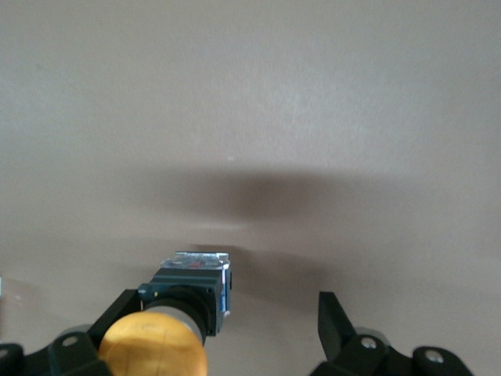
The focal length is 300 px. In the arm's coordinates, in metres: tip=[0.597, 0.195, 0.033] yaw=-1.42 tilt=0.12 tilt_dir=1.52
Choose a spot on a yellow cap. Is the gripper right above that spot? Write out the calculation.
Yellow cap: at (146, 344)
Going straight down, the gripper lands at: (232, 299)
Gap right in the picture ≈ -0.019 m
Gap up in the picture ≈ 0.011 m (measured parallel to the ground, though from here the point appears below the landing spot)
Picture right, in the arm's axes = (cos(yaw), sin(yaw)) = (cos(-1.42), sin(-1.42)) = (0.150, -0.989)
Picture up, in the arm's axes = (-sin(yaw), cos(yaw)) = (0.989, 0.150)
Move = gap right × picture right + gap up × picture up = -0.019 × (0.150, -0.989) + 0.011 × (0.989, 0.150) = (0.008, 0.020) m
New position = tip + move = (0.597, 0.195) + (0.008, 0.020) = (0.605, 0.215) m
Length of the move = √(0.008² + 0.020²) = 0.022 m
Lined up (within 0.02 m)? 0.022 ≥ 0.02, so no
